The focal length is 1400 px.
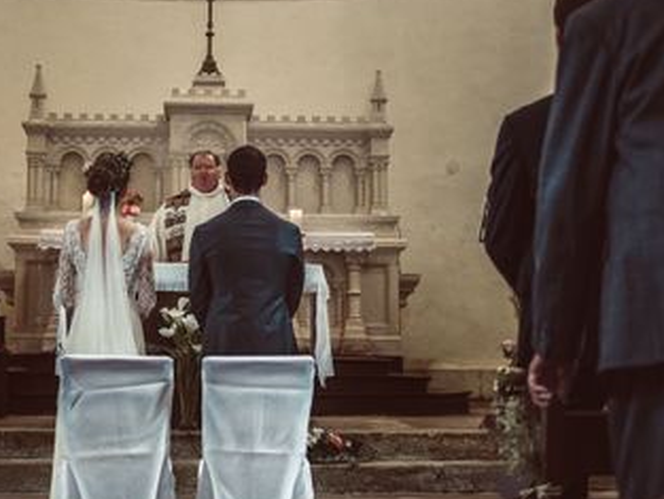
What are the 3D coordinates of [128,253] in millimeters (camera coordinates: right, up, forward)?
(-974, -21, 6682)

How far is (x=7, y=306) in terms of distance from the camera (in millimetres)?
12833

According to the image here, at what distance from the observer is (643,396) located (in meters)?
2.70

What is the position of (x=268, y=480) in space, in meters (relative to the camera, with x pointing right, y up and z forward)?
(-0.25, -0.89, 5.49)

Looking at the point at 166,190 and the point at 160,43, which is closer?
the point at 166,190

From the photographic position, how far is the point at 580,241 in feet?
9.00

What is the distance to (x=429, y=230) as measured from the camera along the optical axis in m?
13.6

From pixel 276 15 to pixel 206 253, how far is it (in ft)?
28.6

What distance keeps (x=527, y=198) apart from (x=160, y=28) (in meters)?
10.9

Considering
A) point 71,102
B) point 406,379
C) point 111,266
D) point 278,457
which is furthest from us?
point 71,102

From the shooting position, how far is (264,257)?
5.83 meters

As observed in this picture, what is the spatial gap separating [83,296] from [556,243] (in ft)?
13.8

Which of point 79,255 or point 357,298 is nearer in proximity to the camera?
point 79,255

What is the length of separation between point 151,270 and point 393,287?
4.49 metres

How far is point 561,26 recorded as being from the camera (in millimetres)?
3476

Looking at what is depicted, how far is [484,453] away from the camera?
26.7 ft

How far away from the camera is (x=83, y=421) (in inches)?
210

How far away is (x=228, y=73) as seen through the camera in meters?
14.1

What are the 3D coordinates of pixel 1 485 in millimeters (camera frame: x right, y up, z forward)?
(-1740, -1236, 7386)

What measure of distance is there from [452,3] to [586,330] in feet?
36.6

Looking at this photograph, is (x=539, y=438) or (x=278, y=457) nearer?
(x=539, y=438)

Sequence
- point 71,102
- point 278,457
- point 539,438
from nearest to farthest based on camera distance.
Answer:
1. point 539,438
2. point 278,457
3. point 71,102

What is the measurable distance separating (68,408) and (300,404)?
2.92 feet
